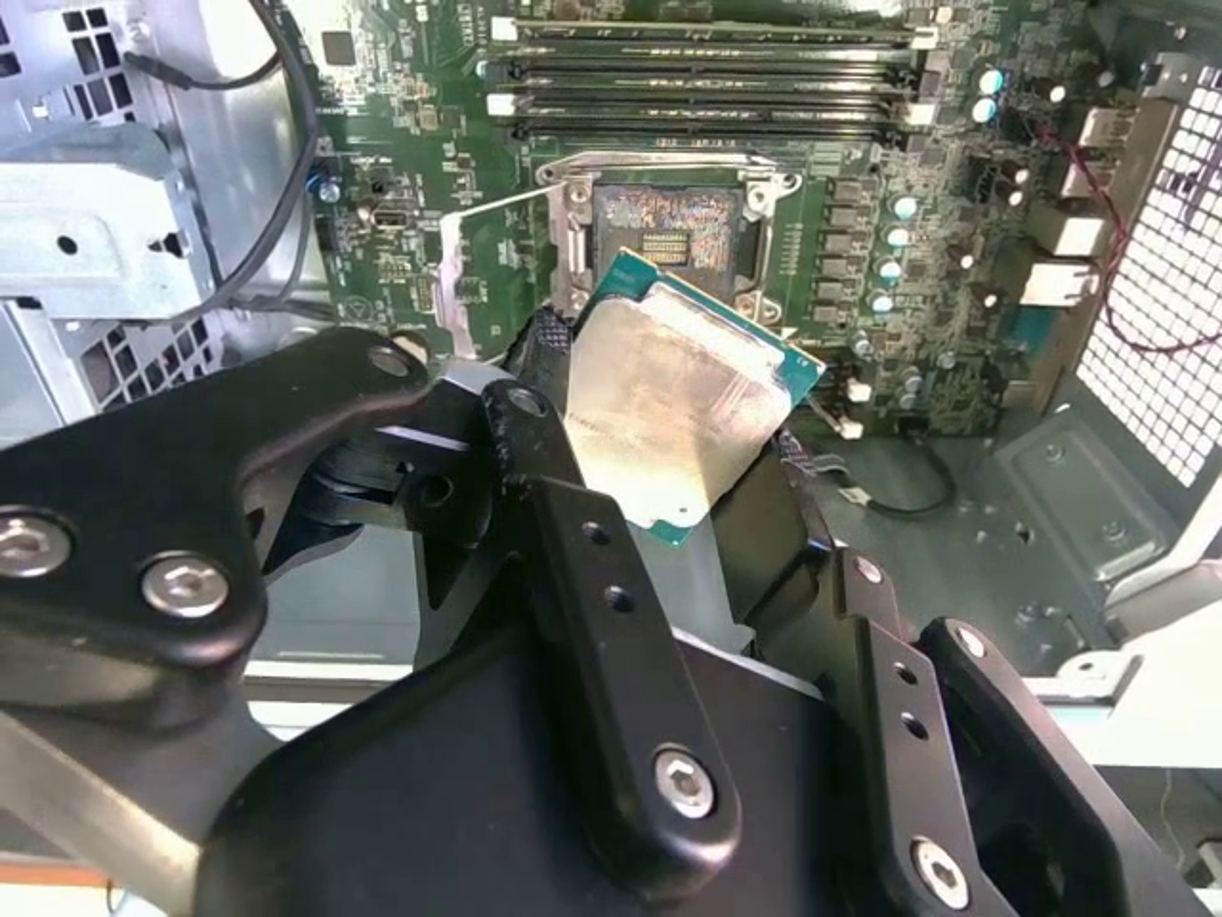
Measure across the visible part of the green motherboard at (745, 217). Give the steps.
Physical span ≈ 28.3 cm
Edges: (317, 217), (1026, 217)
Span in pixels = 1026 − 317 = 709 px
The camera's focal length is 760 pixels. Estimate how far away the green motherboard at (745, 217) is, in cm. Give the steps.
Depth = focal length × physical span ÷ span in pixels = 760 × 28.3 ÷ 709 = 30.3 cm
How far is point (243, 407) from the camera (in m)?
0.082
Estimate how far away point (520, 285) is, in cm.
32.1
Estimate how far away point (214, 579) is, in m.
0.063
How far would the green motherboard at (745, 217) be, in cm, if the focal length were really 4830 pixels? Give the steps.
Depth = focal length × physical span ÷ span in pixels = 4830 × 28.3 ÷ 709 = 192.8 cm
